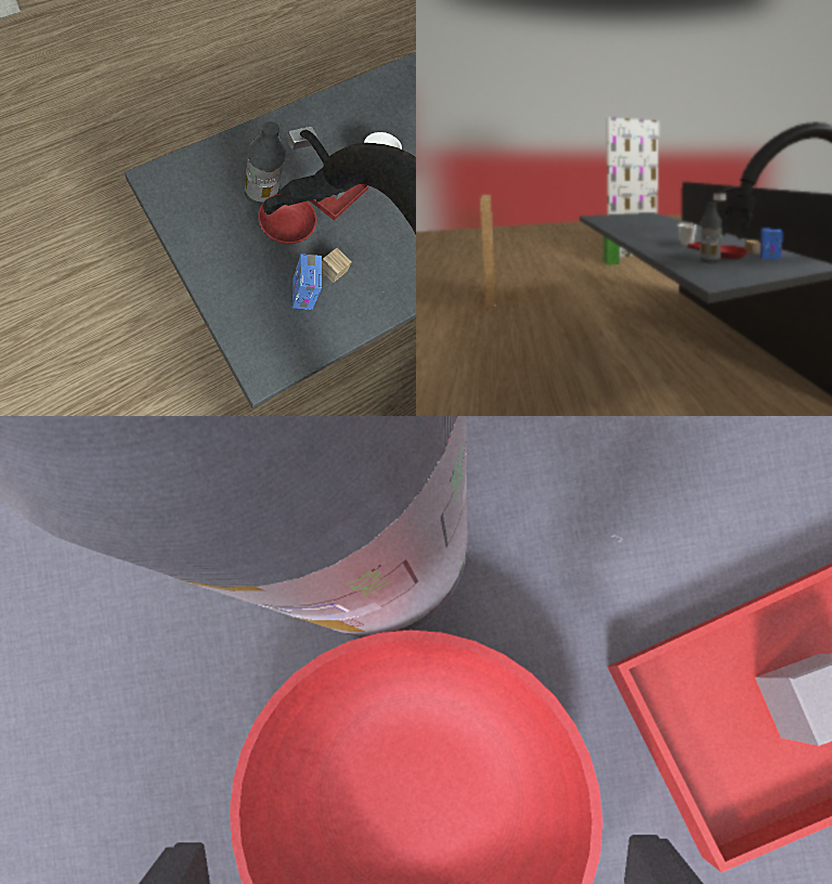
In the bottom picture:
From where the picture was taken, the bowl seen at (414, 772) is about 20 centimetres away.
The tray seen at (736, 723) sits 19 centimetres from the camera.
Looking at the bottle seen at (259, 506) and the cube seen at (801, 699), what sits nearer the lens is the bottle.
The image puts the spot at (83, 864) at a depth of 21 centimetres.
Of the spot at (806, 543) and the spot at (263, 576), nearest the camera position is the spot at (263, 576).
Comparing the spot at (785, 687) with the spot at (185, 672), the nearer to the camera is the spot at (785, 687).
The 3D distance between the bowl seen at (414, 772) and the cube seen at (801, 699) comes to 12 centimetres.
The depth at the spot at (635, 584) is 20 centimetres.
